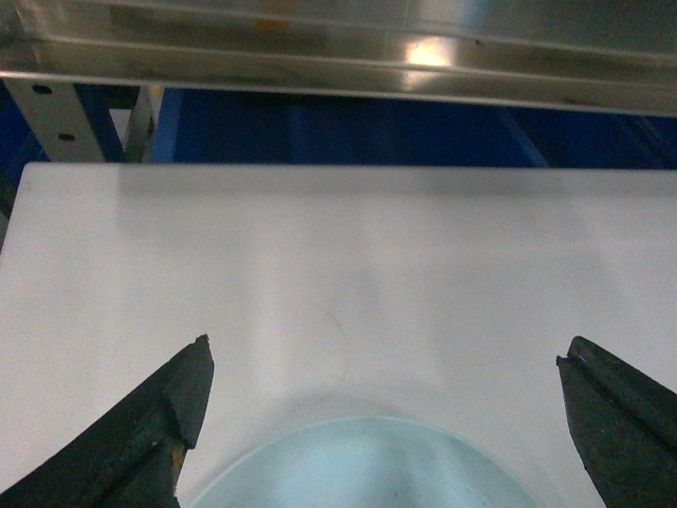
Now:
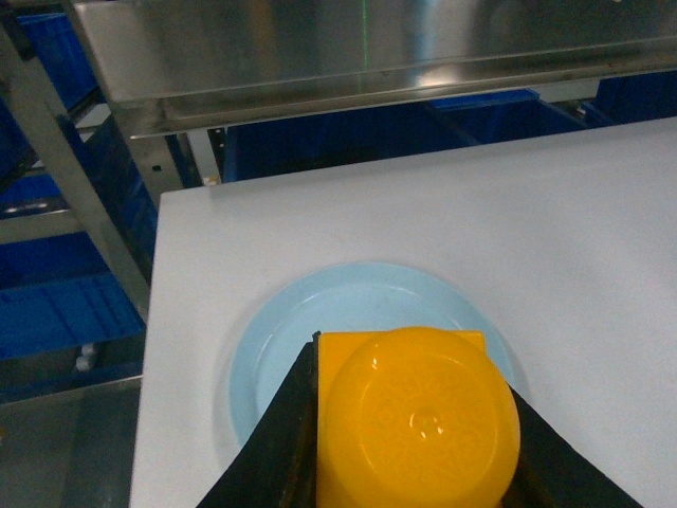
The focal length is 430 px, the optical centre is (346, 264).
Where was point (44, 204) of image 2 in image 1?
out of view
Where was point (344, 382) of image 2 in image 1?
moved
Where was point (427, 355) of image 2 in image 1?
moved
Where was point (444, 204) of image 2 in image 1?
[501, 274]
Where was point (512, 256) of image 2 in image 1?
hidden
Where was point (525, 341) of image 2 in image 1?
out of view
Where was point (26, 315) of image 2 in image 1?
out of view
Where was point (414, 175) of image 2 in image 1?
[458, 206]
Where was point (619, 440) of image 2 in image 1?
out of view
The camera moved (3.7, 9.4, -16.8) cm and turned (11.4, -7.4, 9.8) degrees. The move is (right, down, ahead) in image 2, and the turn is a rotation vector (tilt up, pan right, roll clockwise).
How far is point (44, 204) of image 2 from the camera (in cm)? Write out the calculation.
Match in image 1: out of view, so can't triangulate
Depth by eye ≈ 51.9 cm
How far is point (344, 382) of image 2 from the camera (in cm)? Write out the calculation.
Match in image 1: it moved, so can't triangulate
Depth by eye ≈ 6.8 cm
